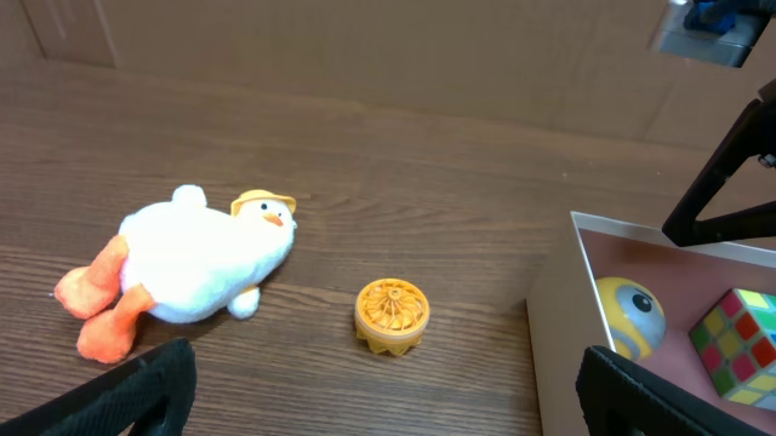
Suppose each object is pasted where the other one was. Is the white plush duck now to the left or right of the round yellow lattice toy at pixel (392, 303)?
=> right
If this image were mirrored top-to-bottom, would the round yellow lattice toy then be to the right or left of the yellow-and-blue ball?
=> left
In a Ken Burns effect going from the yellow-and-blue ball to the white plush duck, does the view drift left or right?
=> left
